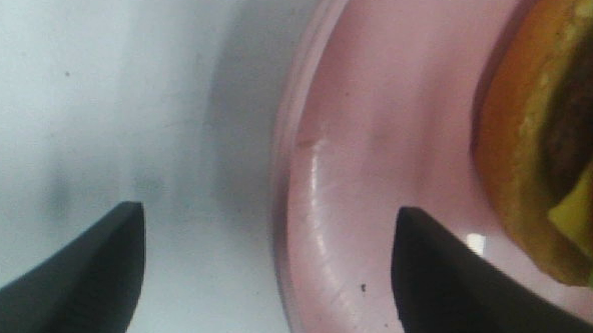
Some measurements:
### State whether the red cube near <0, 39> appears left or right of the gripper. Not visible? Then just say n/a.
n/a

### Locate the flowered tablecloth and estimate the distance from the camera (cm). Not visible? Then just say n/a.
n/a

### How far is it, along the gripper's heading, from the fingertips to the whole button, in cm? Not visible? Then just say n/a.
n/a

